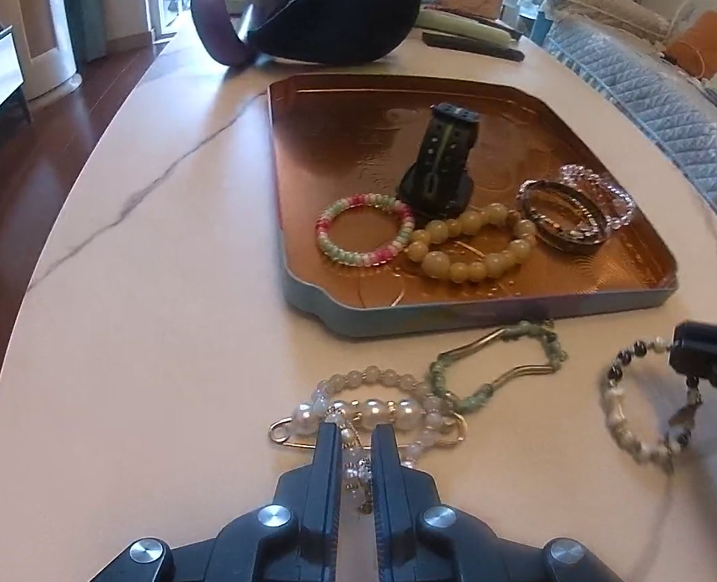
The copper tray near (487, 315) appears at a camera distance of 0.18 m.
From the lens, the black watch near (440, 160) is about 0.19 m away.
Along the camera's viewing axis, the spot at pixel (131, 364) is 0.16 m out.
The depth of the black bag near (325, 15) is 0.30 m.
As the crow flies, the black bag near (325, 15) to the black watch near (440, 160) is 0.22 m.
